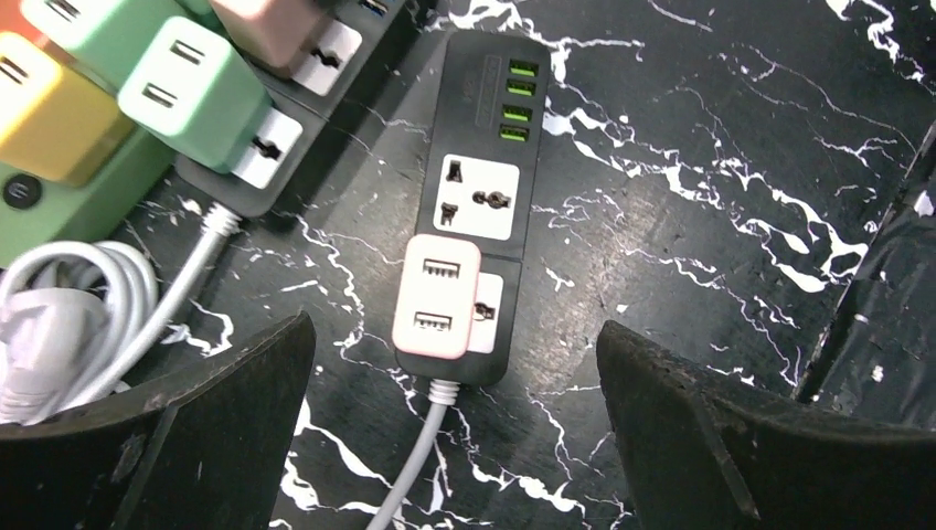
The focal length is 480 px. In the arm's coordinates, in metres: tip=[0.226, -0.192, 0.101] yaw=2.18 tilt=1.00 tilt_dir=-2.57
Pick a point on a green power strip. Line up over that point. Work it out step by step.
Green power strip: at (73, 214)
Going straight down, the gripper lands at: (451, 326)
Gap right in the picture ≈ -0.160 m
Gap up in the picture ≈ 0.047 m
Picture right, in the arm's axes = (cos(yaw), sin(yaw)) = (cos(2.18), sin(2.18)) = (-0.572, 0.820)
Picture up, in the arm's axes = (-sin(yaw), cos(yaw)) = (-0.820, -0.572)
Move = gap right × picture right + gap up × picture up = -0.160 × (-0.572, 0.820) + 0.047 × (-0.820, -0.572) = (0.053, -0.158) m
Goal = tip + move = (0.226, -0.192) + (0.053, -0.158) = (0.279, -0.350) m
Length of the move = √(0.053² + (-0.158)²) = 0.167 m
Lined up to begin with (within 0.02 m)? 0.167 ≥ 0.02, so no
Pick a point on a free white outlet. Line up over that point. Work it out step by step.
Free white outlet: at (479, 182)
Going straight down, the gripper lands at: (451, 326)
Gap right in the picture ≈ 0.014 m
Gap up in the picture ≈ 0.062 m
Picture right, in the arm's axes = (cos(yaw), sin(yaw)) = (cos(2.18), sin(2.18)) = (-0.572, 0.820)
Picture up, in the arm's axes = (-sin(yaw), cos(yaw)) = (-0.820, -0.572)
Move = gap right × picture right + gap up × picture up = 0.014 × (-0.572, 0.820) + 0.062 × (-0.820, -0.572) = (-0.059, -0.024) m
Goal = tip + move = (0.226, -0.192) + (-0.059, -0.024) = (0.167, -0.216) m
Length of the move = √((-0.059)² + (-0.024)²) = 0.064 m
Lined up to begin with (within 0.02 m)? 0.064 ≥ 0.02, so no
